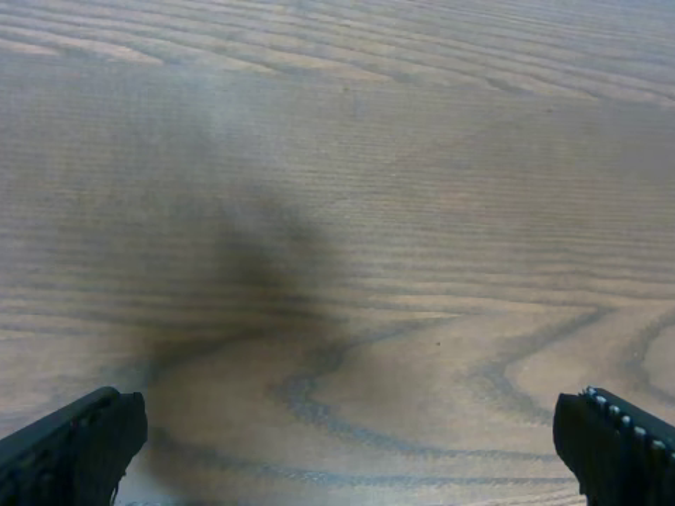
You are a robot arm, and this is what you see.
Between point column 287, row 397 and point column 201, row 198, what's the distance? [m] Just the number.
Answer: 0.123
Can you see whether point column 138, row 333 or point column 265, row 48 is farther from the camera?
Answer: point column 265, row 48
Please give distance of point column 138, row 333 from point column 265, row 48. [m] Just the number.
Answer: 0.215
